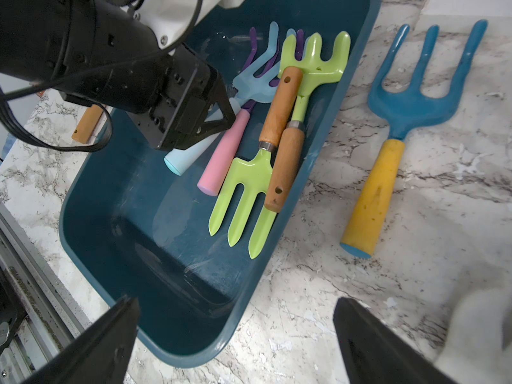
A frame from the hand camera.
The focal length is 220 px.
Question: is it lined up with the wooden handle seen at x=285, y=96 within 4cm or not
Answer: No

Question: Does the yellow handle seen at x=362, y=234 lie closer than 5cm to the tips of the claw?
Answer: No

Question: What is the projected distance from the fingertips to the wooden handle seen at x=285, y=96 along the approach direction?
Answer: 17.1cm

